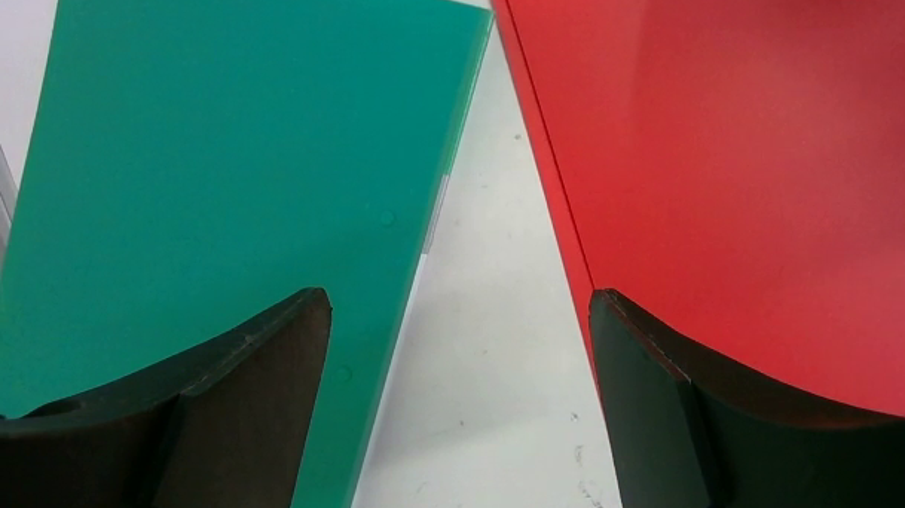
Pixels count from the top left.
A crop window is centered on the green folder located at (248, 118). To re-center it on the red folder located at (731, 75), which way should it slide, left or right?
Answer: right
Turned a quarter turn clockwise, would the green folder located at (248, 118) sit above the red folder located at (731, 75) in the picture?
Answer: yes
